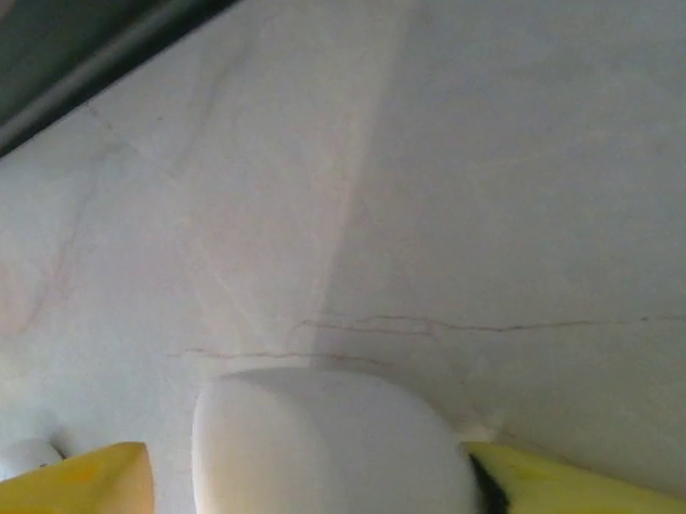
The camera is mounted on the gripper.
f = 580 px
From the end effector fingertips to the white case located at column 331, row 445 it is 0.017 meters.
